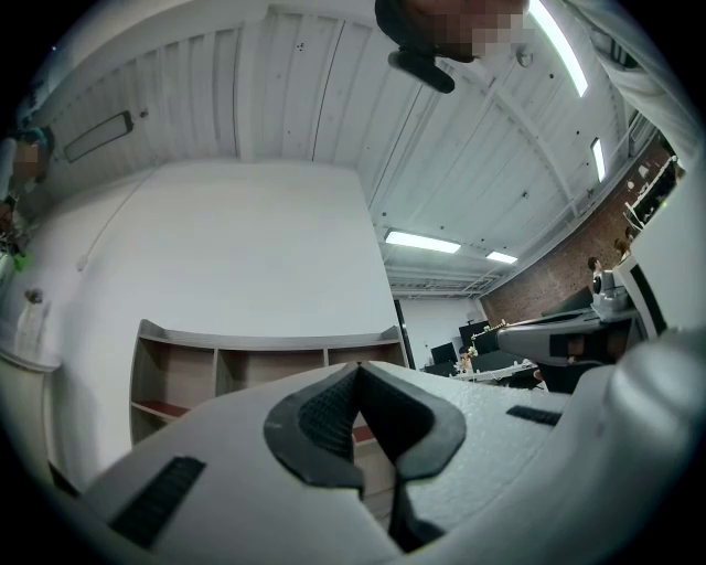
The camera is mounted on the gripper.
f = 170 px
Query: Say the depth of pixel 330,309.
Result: Depth: 26.2 inches.
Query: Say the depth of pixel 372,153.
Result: Depth: 54.8 inches.
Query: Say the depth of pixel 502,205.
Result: Depth: 78.7 inches.
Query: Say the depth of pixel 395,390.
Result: Depth: 2.7 inches.
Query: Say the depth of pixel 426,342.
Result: Depth: 144.4 inches.
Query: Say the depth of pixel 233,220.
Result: Depth: 29.9 inches.
